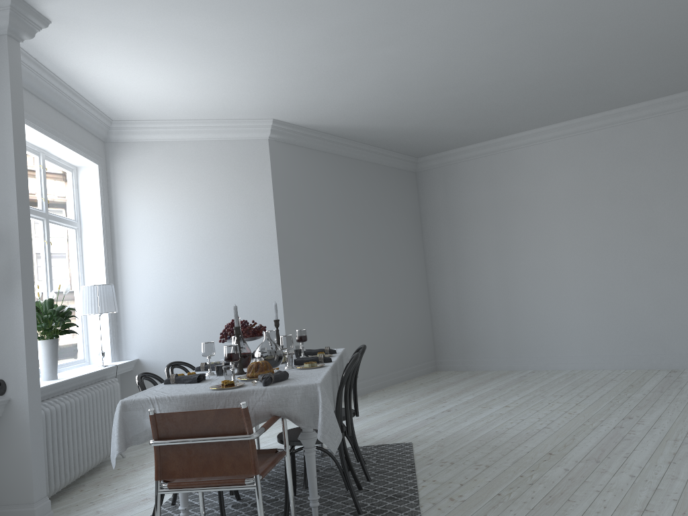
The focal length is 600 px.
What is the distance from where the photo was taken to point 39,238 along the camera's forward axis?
5.32 meters

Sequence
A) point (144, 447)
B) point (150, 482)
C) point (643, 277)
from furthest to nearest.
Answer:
point (643, 277), point (144, 447), point (150, 482)

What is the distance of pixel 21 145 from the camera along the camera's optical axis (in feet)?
12.8

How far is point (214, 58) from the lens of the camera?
4.97 m

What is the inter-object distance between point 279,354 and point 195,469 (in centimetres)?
124

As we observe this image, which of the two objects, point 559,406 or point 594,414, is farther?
point 559,406

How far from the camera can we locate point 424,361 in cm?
907

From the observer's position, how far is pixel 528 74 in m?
6.09

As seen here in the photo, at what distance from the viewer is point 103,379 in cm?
544

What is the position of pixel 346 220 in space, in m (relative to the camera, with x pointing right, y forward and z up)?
(0.03, 7.88, 0.49)

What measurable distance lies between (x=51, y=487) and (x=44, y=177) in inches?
109

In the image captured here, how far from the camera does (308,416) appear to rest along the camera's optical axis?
9.84ft

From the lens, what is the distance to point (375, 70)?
5.59m

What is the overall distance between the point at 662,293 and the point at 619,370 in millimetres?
1120

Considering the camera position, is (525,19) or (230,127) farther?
(230,127)

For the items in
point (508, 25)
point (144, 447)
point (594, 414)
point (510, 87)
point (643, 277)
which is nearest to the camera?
point (508, 25)

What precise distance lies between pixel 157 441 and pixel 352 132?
5.51m

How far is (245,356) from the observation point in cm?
409

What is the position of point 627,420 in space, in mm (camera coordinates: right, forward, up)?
(2391, 5031, -1376)

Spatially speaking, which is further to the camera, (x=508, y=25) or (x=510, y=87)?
(x=510, y=87)

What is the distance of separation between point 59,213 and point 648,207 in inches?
270

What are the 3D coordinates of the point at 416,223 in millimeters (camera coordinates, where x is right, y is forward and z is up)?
(1137, 9377, 545)

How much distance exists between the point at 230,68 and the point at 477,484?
12.7ft
